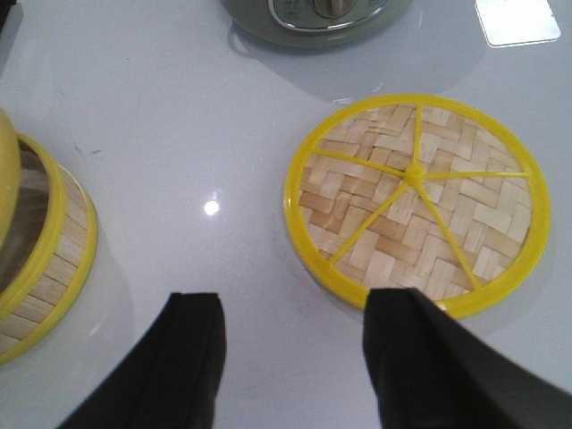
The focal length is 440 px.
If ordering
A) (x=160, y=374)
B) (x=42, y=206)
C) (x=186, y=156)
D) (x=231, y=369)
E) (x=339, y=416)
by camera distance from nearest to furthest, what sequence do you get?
(x=160, y=374) → (x=339, y=416) → (x=231, y=369) → (x=42, y=206) → (x=186, y=156)

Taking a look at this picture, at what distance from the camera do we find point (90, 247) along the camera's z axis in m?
0.407

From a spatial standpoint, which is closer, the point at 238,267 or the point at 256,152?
the point at 238,267

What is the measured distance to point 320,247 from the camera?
369 millimetres

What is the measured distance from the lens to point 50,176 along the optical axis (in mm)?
378

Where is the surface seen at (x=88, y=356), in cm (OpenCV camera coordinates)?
(-16.2, 12.7, 37.2)

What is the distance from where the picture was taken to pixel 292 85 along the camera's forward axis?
486mm

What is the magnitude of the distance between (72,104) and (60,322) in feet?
0.837

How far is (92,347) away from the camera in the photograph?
1.230ft

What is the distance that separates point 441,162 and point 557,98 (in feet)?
0.535

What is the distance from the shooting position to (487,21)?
49.4cm

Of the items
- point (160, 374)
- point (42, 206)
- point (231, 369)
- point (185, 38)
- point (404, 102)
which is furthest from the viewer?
point (185, 38)

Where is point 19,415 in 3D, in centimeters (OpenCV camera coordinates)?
(-21.2, 17.0, 35.6)

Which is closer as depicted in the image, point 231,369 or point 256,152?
point 231,369

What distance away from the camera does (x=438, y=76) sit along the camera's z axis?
0.468m

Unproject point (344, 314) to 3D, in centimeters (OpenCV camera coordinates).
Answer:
(5.1, 9.0, 36.3)

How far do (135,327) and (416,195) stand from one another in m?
0.262

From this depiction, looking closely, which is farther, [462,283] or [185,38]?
[185,38]

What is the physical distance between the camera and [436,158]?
0.378 metres

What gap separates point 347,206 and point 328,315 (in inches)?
3.63

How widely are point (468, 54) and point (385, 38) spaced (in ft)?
0.298

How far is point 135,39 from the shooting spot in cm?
55.0
